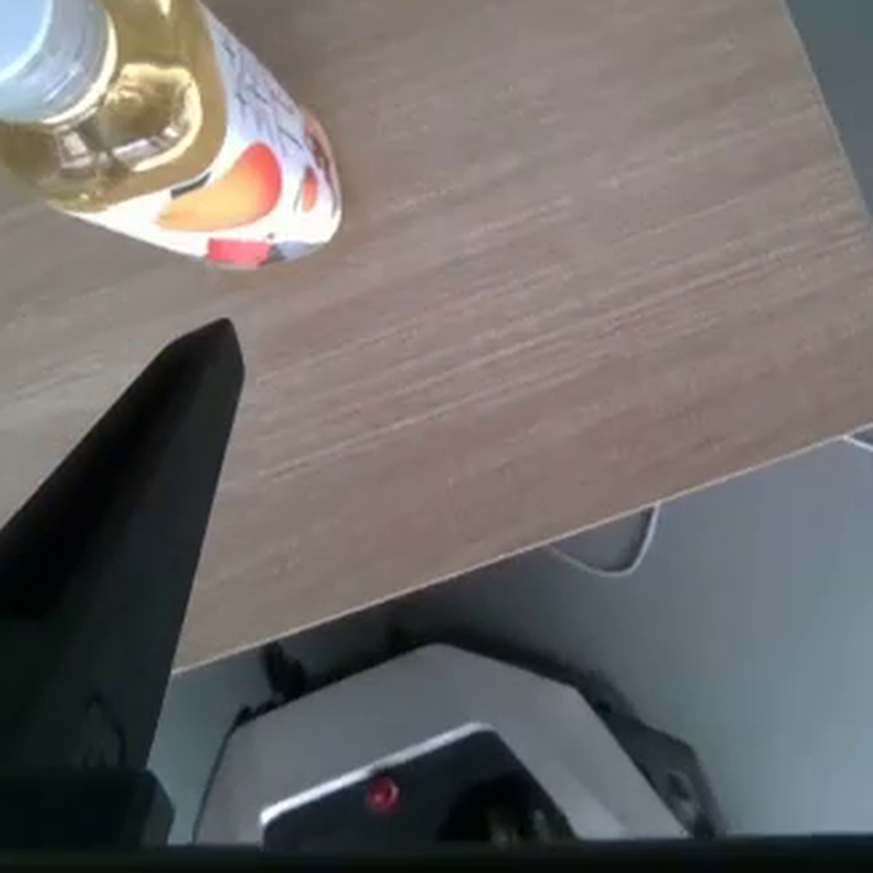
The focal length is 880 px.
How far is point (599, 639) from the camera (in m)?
1.084
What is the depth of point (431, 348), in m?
0.349
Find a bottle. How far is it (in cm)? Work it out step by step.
Position in the image: (153, 134)
Edge pixels: (22, 182), (204, 9)
Size in the image = sqrt((204 - 22)^2 + (182 - 9)^2) = 251 px
True size ≈ 6.3 cm
Distance from the camera = focal length * true size / size in the image = 880 * 6.3 / 251 = 22.1 cm
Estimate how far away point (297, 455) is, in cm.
35.2
